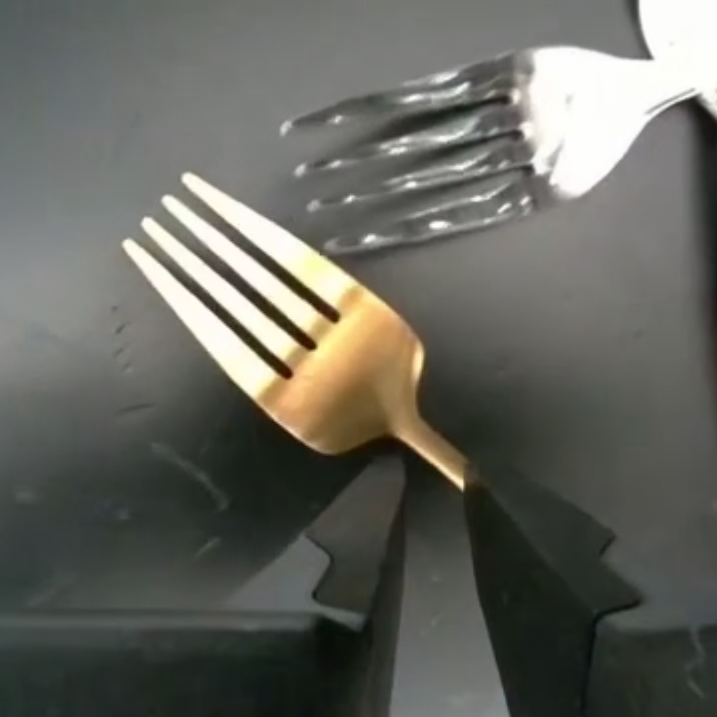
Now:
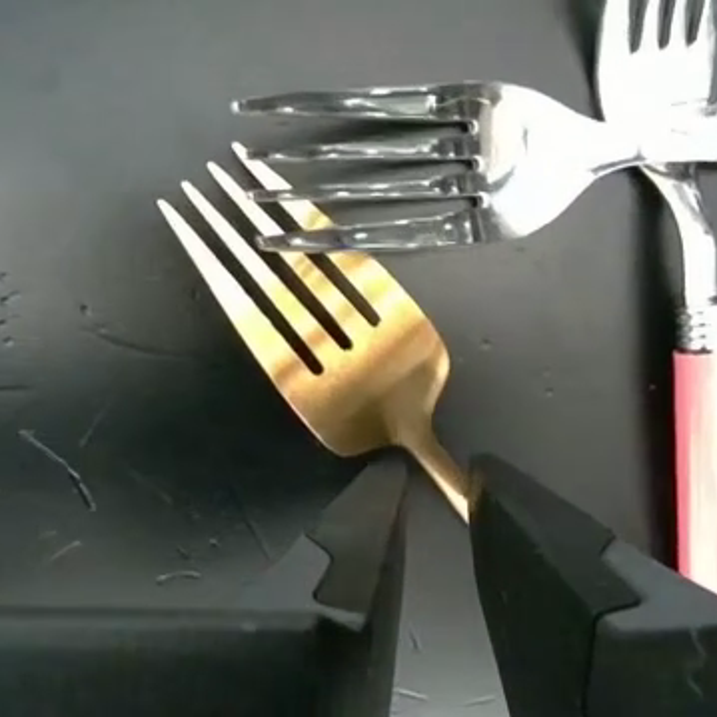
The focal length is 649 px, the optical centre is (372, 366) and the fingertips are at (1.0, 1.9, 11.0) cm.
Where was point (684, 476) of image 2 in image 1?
out of view
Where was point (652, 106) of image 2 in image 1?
[702, 30]
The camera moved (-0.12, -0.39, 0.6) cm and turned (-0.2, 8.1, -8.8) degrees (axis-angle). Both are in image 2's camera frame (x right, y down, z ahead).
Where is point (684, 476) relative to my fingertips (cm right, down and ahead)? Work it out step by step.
Match in image 1: out of view, so can't triangulate
Estimated depth ≈ 12.7 cm
Right of the camera = (x - centre x) · depth / focal length = (684 - 372) · 12.7 / 649 = 6.1 cm
Down from the camera = (y - centre y) · depth / focal length = (476 - 366) · 12.7 / 649 = 2.2 cm
From the fingertips = (right, down, depth) - fingertips = (6.1, 2.2, 12.7) - (1.0, 1.9, 11.0) = (5.1, 0.3, 1.7) cm
If I closed now, would that point be between the fingertips? no
